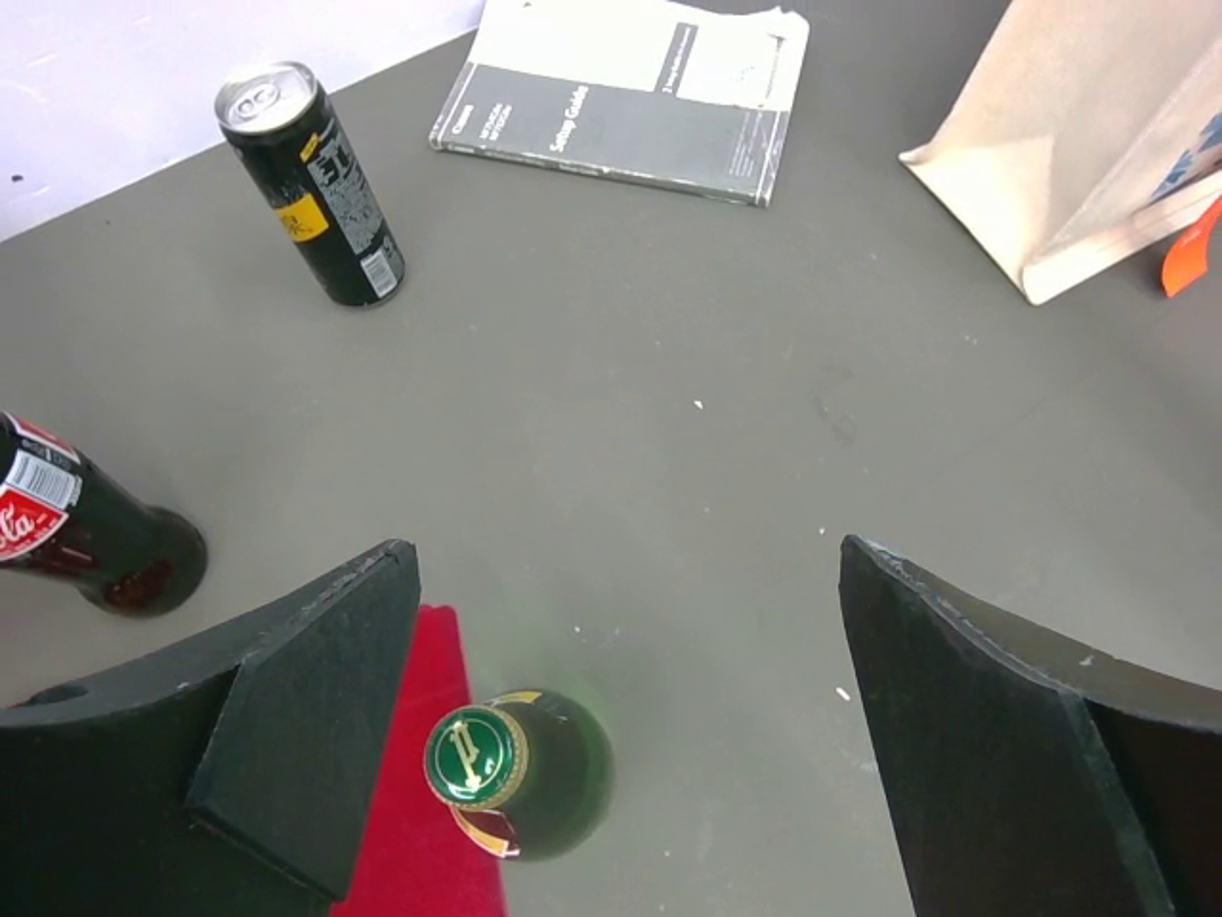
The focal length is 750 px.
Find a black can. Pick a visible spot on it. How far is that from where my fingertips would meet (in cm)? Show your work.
Where the fingertips would meet: pixel (625, 556), depth ≈ 14.9 cm
Black can: pixel (277, 119), depth ≈ 37.3 cm
Forward = object depth - fingertip depth = 37.3 - 14.9 = 22.4 cm
Right of the fingertips ≈ -17.4 cm
Down from the fingertips ≈ -19.1 cm
Straight-line distance = √(forward² + right² + down²) = √(22.4² + (-17.4)² + (-19.1)²) = 34.2 cm
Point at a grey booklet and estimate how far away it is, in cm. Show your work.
Pixel: (659, 94)
Opposite edges: (469, 55), (789, 111)
Size in the image = √((789 - 469)² + (111 - 55)²) = 325 px
Actual size ≈ 25.5 cm
Distance from the camera = focal length × actual size / size in the image = 750 × 25.5 / 325 = 58.8 cm
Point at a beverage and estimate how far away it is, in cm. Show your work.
Pixel: (73, 530)
Opposite edges: (59, 578), (110, 477)
Size in the image = √((110 - 59)² + (578 - 477)²) = 113 px
Actual size ≈ 5.2 cm
Distance from the camera = focal length × actual size / size in the image = 750 × 5.2 / 113 = 34.5 cm
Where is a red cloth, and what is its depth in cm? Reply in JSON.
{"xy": [417, 868], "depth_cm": 35.6}
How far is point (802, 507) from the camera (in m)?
0.430
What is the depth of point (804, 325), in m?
0.484
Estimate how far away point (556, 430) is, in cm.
45.6
